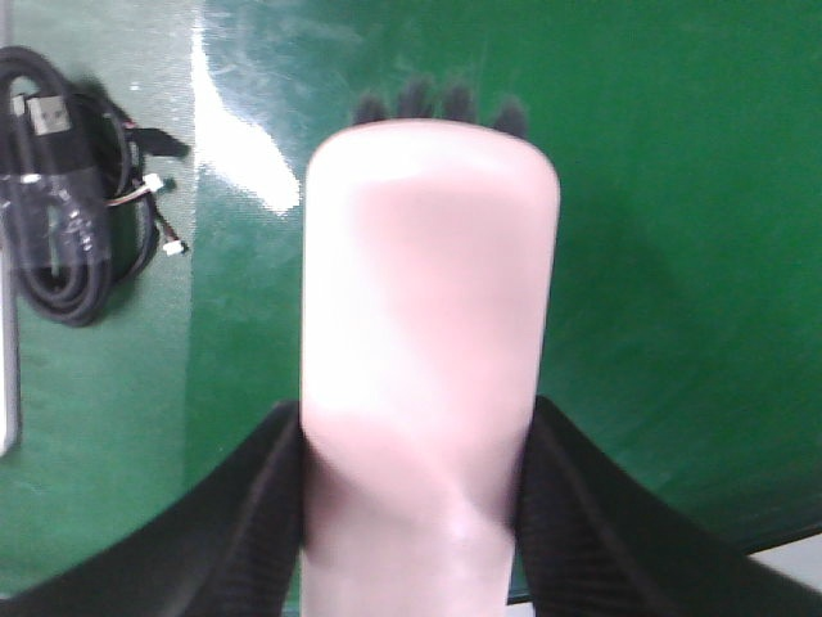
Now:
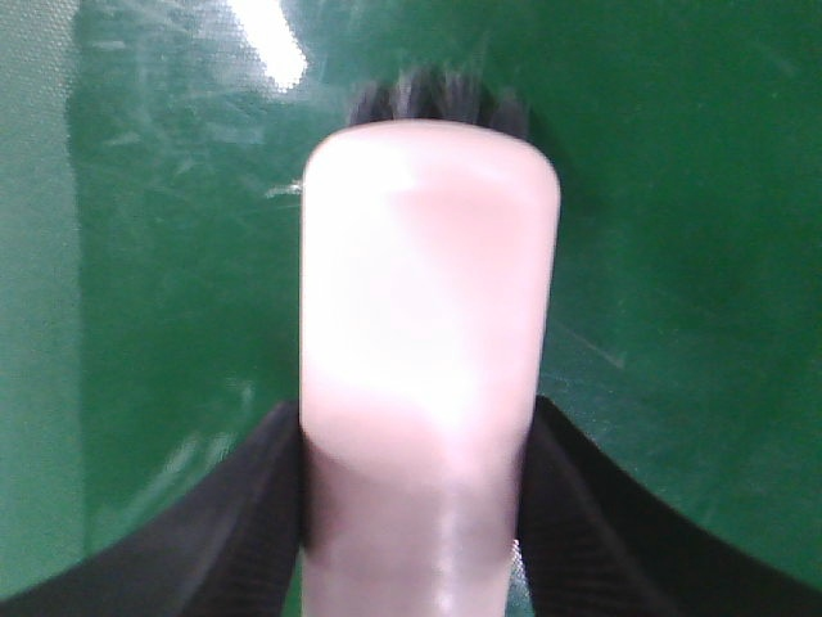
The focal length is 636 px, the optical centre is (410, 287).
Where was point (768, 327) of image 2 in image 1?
[617, 152]
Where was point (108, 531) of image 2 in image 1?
[204, 358]
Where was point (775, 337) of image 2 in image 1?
[622, 159]
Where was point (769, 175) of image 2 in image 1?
[597, 57]
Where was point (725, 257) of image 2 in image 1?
[582, 110]
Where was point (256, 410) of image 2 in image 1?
hidden
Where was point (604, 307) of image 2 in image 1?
hidden
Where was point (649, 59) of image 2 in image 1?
out of view
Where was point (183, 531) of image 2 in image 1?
on the gripper
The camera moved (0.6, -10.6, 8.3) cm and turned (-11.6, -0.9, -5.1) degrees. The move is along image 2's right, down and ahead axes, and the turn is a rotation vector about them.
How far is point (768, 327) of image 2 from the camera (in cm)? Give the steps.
Match in image 1: (617, 152)
Lens distortion: small
With the camera's turn undone = (617, 152) rotated by (11.6, 0.9, 5.1) degrees = (660, 30)
Parallax in y = 30 - 327 = -297 px
Pixels from centre = 30 - 287 = -257 px
Depth = (focal length × move down - pixels from centre × move ahead) / parallax = (636 × (-10.6) - (-257) × 8.3) / (-297) = (-6741.6 - (-2133.1)) / (-297) = -4608.5 / (-297) = 15.5 cm
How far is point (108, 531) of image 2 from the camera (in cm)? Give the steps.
Match in image 1: (204, 358)
Lens distortion: small
With the camera's turn undone = (204, 358) rotated by (11.6, 0.9, 5.1) degrees = (215, 211)
Parallax in y = 211 - 531 = -320 px
Pixels from centre = 211 - 287 = -76 px
Depth = (focal length × move down - pixels from centre × move ahead) / parallax = (636 × (-10.6) - (-76) × 8.3) / (-320) = (-6741.6 - (-630.8)) / (-320) = -6110.8 / (-320) = 19.1 cm
